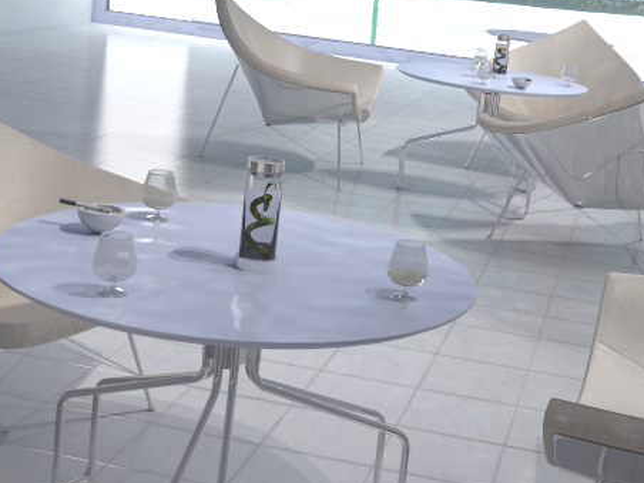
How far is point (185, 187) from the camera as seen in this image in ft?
16.8

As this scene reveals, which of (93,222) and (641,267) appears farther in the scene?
(641,267)

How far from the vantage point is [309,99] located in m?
5.23

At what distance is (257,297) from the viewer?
1.99m

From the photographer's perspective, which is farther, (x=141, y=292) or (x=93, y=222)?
(x=93, y=222)

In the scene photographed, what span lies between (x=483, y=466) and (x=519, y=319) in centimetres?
111

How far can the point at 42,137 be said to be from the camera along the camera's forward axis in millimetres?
5809

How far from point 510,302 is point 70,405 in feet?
5.26

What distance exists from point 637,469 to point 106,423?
133cm

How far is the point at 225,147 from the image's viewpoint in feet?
19.8

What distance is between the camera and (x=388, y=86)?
29.2ft

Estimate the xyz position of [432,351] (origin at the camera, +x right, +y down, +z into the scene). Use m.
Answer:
(0.30, 0.30, 3.47)

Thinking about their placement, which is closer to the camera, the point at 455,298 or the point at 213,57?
the point at 455,298

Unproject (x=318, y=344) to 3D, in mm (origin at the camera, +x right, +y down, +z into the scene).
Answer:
(-4, 144, 1817)

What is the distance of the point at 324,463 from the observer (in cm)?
271

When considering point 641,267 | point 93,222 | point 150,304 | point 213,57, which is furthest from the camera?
point 213,57

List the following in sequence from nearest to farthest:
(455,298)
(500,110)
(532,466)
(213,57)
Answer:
1. (455,298)
2. (532,466)
3. (500,110)
4. (213,57)

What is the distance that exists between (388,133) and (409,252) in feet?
16.2

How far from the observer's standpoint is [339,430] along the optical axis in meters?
2.89

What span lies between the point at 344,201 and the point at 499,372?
190 cm

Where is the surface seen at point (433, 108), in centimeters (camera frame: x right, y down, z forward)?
(72, -85, 803)

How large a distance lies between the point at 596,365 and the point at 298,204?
2.66m

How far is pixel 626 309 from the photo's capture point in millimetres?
2560
